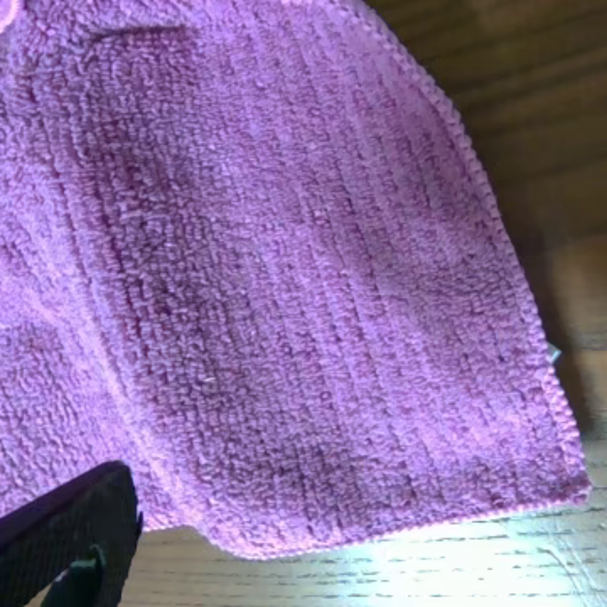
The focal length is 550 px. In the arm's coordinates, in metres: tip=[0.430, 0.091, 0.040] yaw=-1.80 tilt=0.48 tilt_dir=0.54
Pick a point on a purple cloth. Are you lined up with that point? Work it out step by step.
Purple cloth: at (191, 285)
Spot straight below the gripper: (441, 432)
Error right in the picture ≈ -0.064 m
Error up in the picture ≈ 0.034 m
Picture right, in the arm's axes = (cos(yaw), sin(yaw)) = (cos(-1.80), sin(-1.80)) = (-0.227, -0.974)
Picture up, in the arm's axes = (-sin(yaw), cos(yaw)) = (0.974, -0.227)
Move = error right · picture right + error up · picture up = -0.064 · (-0.227, -0.974) + 0.034 · (0.974, -0.227) = (0.048, 0.055) m
Goal = tip + move = (0.430, 0.091) + (0.048, 0.055) = (0.478, 0.146) m
Distance to move = √(0.048² + 0.055²) = 0.073 m
Lined up (within 0.02 m)? 0.073 ≥ 0.02, so no
